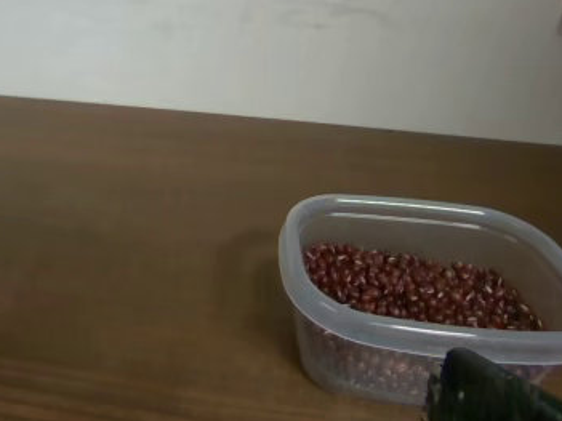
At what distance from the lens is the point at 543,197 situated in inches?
21.55

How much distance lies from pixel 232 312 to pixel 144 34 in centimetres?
35.8

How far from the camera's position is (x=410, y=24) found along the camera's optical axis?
22.59 inches

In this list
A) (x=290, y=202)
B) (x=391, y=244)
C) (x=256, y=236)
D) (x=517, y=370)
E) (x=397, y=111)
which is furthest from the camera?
(x=397, y=111)

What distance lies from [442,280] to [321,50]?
1.082 feet

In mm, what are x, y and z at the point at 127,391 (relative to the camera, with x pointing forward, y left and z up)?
(282, 85, -100)

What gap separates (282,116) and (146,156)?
18.7cm

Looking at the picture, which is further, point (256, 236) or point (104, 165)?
point (104, 165)

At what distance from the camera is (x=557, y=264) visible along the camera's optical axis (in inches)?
12.50

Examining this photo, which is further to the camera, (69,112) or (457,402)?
(69,112)

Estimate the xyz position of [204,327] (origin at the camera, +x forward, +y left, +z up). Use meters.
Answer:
(0.331, 0.050, -0.074)

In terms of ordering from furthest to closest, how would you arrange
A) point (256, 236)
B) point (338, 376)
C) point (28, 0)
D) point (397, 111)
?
point (397, 111)
point (28, 0)
point (256, 236)
point (338, 376)

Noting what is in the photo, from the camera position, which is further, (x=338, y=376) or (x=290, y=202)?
(x=290, y=202)

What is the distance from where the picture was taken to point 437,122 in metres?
0.638

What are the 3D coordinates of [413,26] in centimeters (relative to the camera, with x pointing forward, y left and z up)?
(57.5, -14.0, 19.8)

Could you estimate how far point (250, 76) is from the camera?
0.592 meters

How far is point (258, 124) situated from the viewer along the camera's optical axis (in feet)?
1.980

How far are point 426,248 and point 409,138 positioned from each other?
29.2 cm

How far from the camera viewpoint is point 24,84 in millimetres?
577

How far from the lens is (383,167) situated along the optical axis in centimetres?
55.4

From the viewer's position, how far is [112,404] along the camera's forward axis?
0.898 feet

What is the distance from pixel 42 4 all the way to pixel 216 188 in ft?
0.970

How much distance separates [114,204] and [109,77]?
22.3cm
